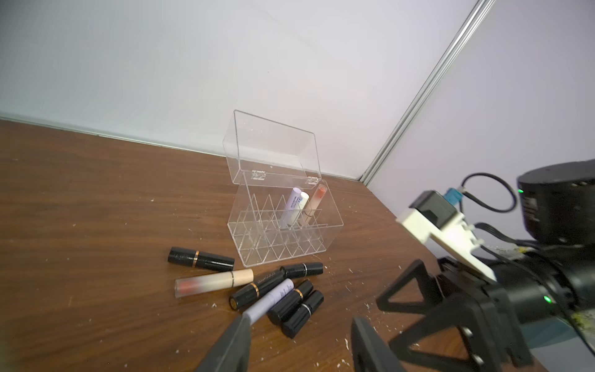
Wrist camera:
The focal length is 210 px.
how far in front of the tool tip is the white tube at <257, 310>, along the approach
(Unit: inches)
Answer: 4 inches in the pointing direction.
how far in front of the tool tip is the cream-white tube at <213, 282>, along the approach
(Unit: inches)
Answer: 5 inches in the pointing direction.
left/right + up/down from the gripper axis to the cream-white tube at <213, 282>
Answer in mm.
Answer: Go 104 millimeters left and 111 millimeters down.
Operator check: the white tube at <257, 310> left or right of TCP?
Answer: Left, I think.
